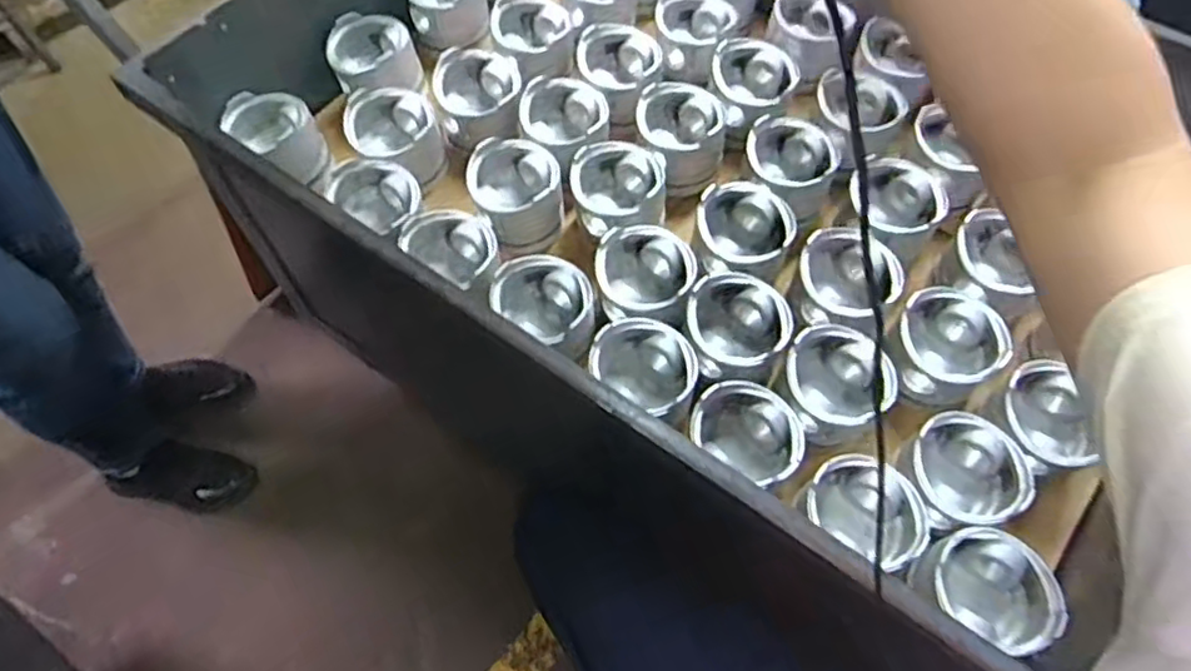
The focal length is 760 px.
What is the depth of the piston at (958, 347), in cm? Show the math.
Edges: (889, 347), (1013, 347)
Actual size ~ 12.7 cm
Size in the image = 1013 - 889 = 124 px
Distance = focal length * actual size / size in the image = 760 * 12.7 / 124 = 77.8 cm
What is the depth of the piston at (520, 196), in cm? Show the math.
Edges: (515, 138), (515, 252)
Actual size ~ 13.5 cm
Size in the image = 252 - 138 = 114 px
Distance = focal length * actual size / size in the image = 760 * 13.5 / 114 = 90.0 cm
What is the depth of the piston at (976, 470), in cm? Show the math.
Edges: (938, 413), (1002, 525)
Actual size ~ 12.1 cm
Size in the image = sqrt((1002 - 938)**2 + (525 - 413)**2) = 129 px
Distance = focal length * actual size / size in the image = 760 * 12.1 / 129 = 71.3 cm
